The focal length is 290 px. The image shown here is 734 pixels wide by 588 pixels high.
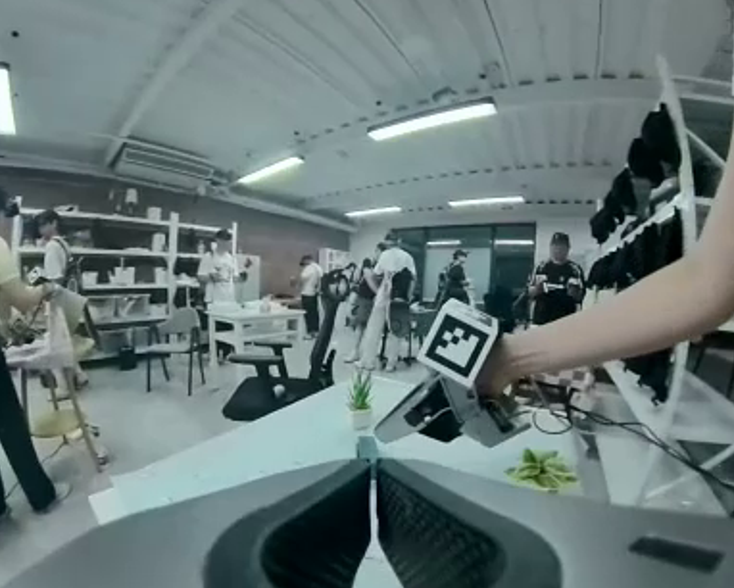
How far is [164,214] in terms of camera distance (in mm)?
3559

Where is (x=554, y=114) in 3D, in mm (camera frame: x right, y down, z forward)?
(1872, -1842, 2384)

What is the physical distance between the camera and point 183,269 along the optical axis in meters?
3.724

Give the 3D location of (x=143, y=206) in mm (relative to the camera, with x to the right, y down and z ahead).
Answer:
(-3041, -1233, 3324)

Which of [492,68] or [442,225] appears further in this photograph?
[442,225]

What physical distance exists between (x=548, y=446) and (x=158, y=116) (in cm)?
402.7

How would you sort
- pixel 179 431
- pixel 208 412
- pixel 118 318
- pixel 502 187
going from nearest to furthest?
pixel 179 431 < pixel 208 412 < pixel 118 318 < pixel 502 187

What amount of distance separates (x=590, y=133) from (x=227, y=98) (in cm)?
385.2

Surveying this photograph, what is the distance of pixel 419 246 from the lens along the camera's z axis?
16.541ft

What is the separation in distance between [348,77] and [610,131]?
2.811m

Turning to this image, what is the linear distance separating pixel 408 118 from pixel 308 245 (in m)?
3.316

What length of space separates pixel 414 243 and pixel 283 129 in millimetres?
2872

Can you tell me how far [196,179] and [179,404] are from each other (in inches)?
127.54

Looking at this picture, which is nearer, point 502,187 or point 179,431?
point 179,431

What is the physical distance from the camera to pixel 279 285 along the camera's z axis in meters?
4.881

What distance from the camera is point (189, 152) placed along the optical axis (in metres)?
3.434

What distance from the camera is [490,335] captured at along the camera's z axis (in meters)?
0.278

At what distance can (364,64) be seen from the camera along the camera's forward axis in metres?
2.074

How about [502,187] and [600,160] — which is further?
[502,187]

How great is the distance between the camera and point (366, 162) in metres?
4.028

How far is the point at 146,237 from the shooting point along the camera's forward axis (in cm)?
339.6

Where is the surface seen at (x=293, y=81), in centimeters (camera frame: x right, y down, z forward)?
(-66.5, -193.3, 228.2)

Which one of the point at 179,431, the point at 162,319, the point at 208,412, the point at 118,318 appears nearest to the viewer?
the point at 179,431
